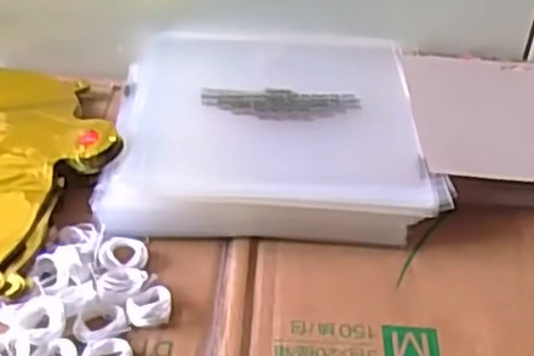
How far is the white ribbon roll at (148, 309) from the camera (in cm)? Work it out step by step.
Edge pixels: (125, 306), (172, 306)
Real span ≈ 2.8 cm
Apparent span = 172 - 125 = 47 px
Focal length ≈ 790 px
Distance from the camera = focal length * real span / apparent span = 790 * 2.8 / 47 = 47.1 cm
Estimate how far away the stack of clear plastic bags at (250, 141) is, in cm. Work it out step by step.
Edge pixels: (94, 190), (453, 204)
Real span ≈ 26.4 cm
Apparent span = sqrt((453 - 94)^2 + (204 - 190)^2) = 359 px
Distance from the camera = focal length * real span / apparent span = 790 * 26.4 / 359 = 58.1 cm
